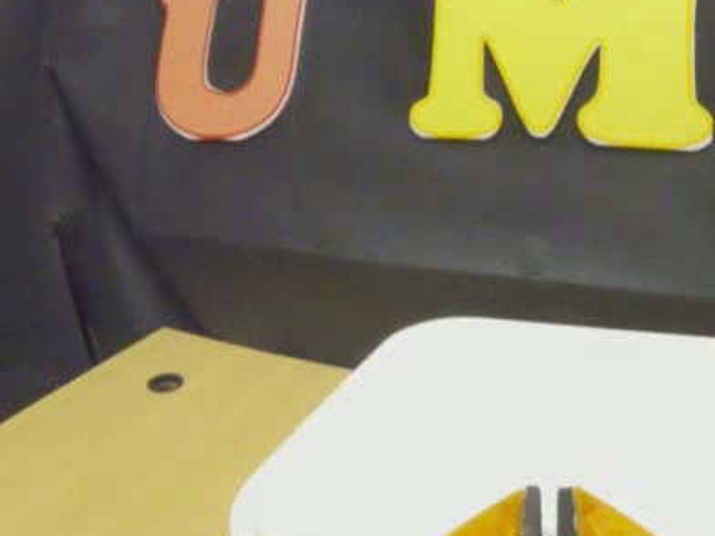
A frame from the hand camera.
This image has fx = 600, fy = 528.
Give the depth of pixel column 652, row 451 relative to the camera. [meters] Roughly 0.181m from the viewpoint.
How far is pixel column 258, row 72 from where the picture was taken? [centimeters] Pixel column 258, row 72 sits about 77.3cm away.
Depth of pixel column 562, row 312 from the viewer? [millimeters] Estimated at 645mm.
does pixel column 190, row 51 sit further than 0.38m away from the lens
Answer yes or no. Yes.
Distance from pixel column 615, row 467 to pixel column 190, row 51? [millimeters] 864mm
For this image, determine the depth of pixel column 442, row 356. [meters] Its depth is about 0.269m.
